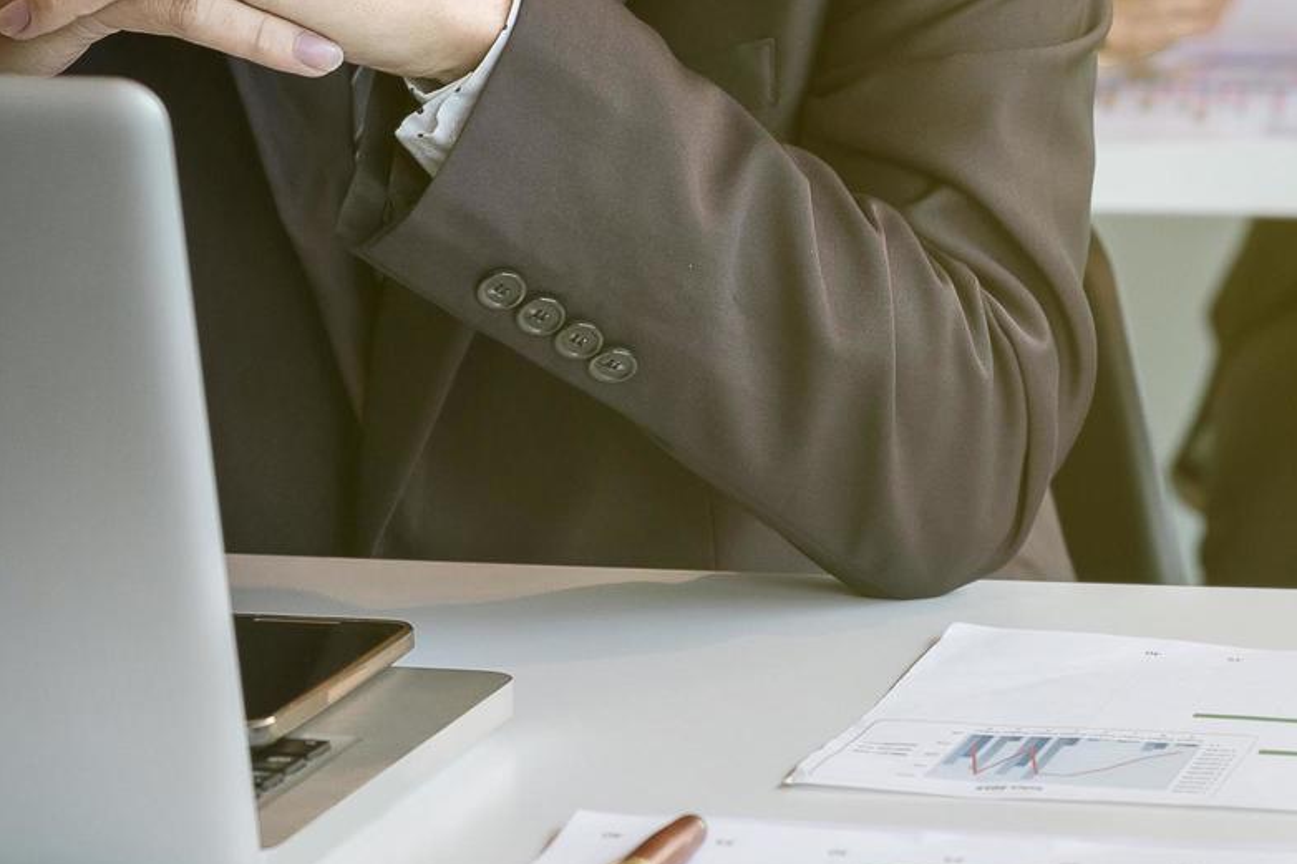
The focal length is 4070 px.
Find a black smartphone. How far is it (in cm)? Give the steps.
Location: (309, 665)
Endpoints: (244, 690), (410, 624)
Apparent size = √((410 - 244)² + (690 - 624)²) = 179 px
Actual size ≈ 5.0 cm
Distance from the camera = focal length × actual size / apparent size = 4070 × 5.0 / 179 = 113.7 cm
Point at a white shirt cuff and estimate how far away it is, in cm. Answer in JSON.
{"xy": [456, 93], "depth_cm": 119.1}
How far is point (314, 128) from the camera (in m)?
1.475
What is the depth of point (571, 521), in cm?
144.4
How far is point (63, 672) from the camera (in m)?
0.955
